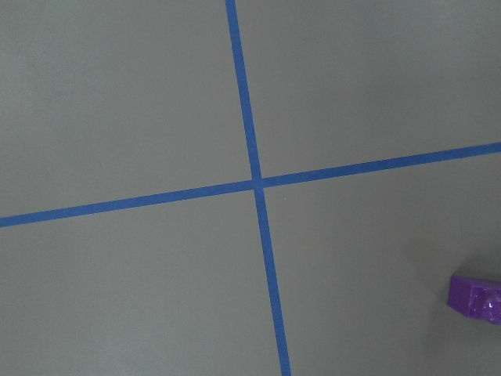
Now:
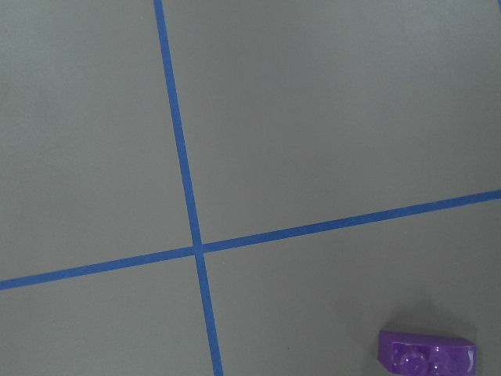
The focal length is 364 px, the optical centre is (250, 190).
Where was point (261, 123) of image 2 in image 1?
[331, 45]
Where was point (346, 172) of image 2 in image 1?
[425, 103]
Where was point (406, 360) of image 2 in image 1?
[490, 304]
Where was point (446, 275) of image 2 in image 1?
out of view
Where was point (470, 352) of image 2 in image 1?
out of view
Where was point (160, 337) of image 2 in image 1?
[215, 274]
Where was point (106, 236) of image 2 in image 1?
[159, 166]
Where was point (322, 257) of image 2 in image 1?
[393, 196]
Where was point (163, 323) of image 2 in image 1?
[220, 259]
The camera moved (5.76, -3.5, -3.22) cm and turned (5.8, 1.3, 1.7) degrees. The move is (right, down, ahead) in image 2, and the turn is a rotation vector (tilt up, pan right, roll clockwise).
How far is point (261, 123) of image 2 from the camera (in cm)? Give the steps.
In image 1: (331, 45)
Lens distortion: small
Corrected for the turn = (331, 45) rotated by (-5.8, -1.3, -1.7) degrees = (316, 85)
Disparity in x = 316 - 261 = 55 px
Pixels from centre = 316 - 250 = 66 px
Depth = (focal length * move right - pixels from centre * move ahead) / disparity = (364 * 5.76 - 66 * (-3.22)) / 55 = (2096.64 - (-212.52)) / 55 = 2309.16 / 55 = 42.0 cm
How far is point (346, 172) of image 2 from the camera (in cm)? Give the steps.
In image 1: (425, 103)
Lens distortion: small
Corrected for the turn = (425, 103) rotated by (-5.8, -1.3, -1.7) degrees = (410, 137)
Disparity in x = 410 - 346 = 64 px
Pixels from centre = 410 - 250 = 160 px
Depth = (focal length * move right - pixels from centre * move ahead) / disparity = (364 * 5.76 - 160 * (-3.22)) / 64 = (2096.64 - (-515.2)) / 64 = 2611.84 / 64 = 40.8 cm
